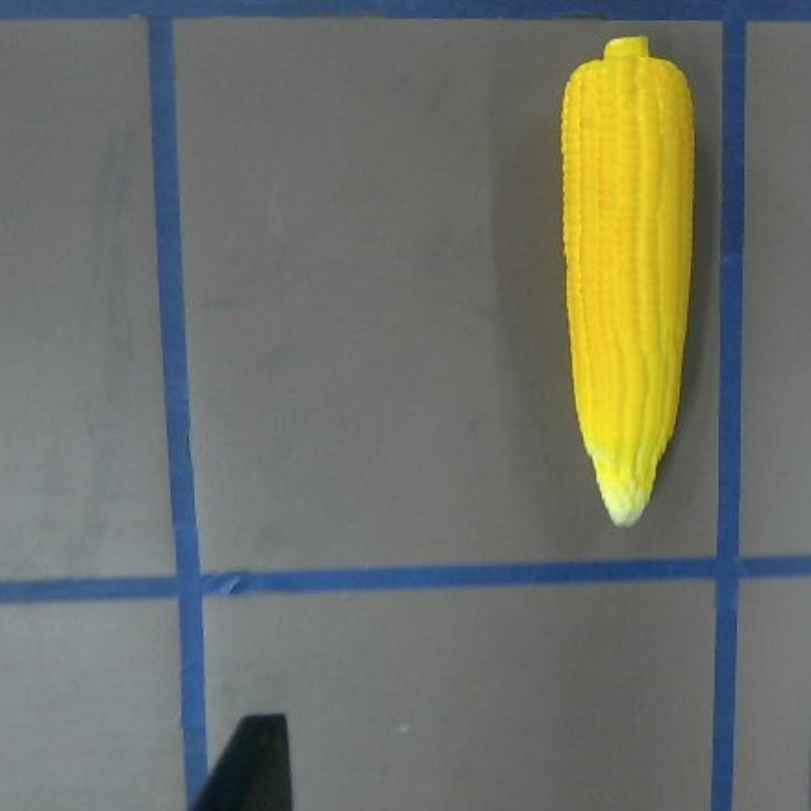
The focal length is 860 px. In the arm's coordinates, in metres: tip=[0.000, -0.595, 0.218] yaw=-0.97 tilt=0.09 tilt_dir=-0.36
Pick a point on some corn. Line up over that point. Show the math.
Corn: at (628, 100)
Where the gripper would land: (478, 526)
Gap right in the image ~ 0.057 m
Gap up in the image ~ 0.165 m
Image right, in the arm's axes = (cos(yaw), sin(yaw)) = (cos(-0.97), sin(-0.97)) = (0.565, -0.825)
Image up, in the arm's axes = (-sin(yaw), cos(yaw)) = (0.825, 0.565)
Move = gap right * image right + gap up * image up = 0.057 * (0.565, -0.825) + 0.165 * (0.825, 0.565) = (0.168, 0.046) m
Target = tip + move = (0.000, -0.595) + (0.168, 0.046) = (0.168, -0.549) m
Distance to move = sqrt(0.168**2 + 0.046**2) = 0.174 m
Already lined up (within 0.02 m)? 0.174 >= 0.02, so no
